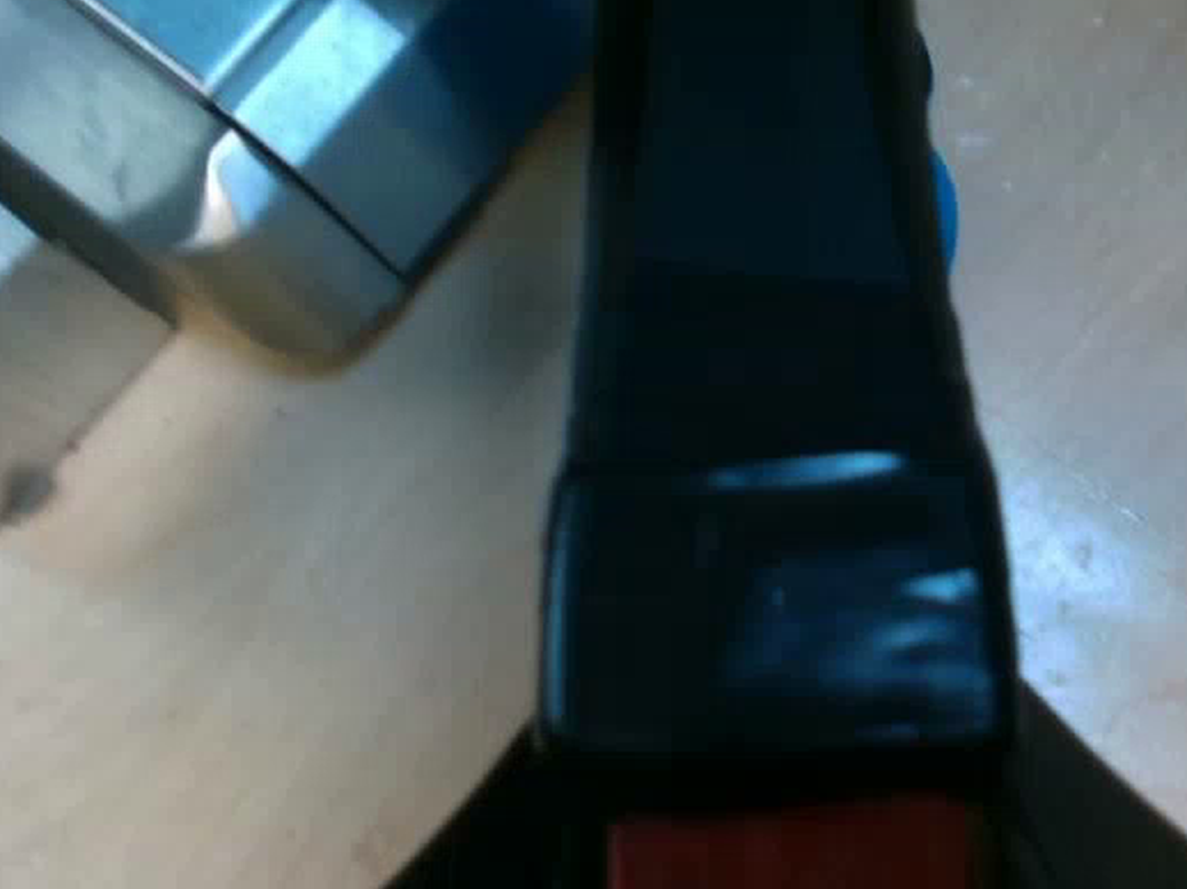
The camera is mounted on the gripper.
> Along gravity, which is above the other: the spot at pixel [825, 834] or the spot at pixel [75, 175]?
The spot at pixel [825, 834] is higher.
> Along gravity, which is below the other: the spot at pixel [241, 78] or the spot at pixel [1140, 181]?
The spot at pixel [1140, 181] is lower.
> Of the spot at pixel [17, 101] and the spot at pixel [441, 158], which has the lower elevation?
It's the spot at pixel [441, 158].
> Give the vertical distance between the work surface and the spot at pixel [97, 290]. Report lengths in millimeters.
It's 30 mm up.
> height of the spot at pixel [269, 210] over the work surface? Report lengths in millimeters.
It's 49 mm up.
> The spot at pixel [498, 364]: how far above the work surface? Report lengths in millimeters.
Its height is 0 mm.
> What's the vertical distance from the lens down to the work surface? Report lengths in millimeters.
It's 242 mm up.
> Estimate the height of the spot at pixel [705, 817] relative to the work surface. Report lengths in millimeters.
Its height is 165 mm.
